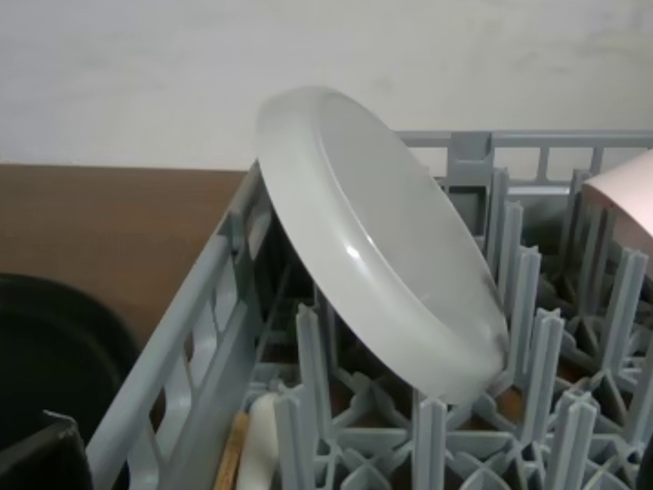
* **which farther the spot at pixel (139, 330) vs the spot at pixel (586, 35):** spot at pixel (586, 35)
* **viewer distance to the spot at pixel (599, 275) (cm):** 36.4
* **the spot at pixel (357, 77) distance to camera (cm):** 58.8
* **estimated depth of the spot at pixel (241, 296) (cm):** 33.6
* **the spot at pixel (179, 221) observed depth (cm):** 56.2
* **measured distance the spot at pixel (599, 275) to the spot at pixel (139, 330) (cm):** 31.0
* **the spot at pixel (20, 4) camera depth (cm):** 62.1
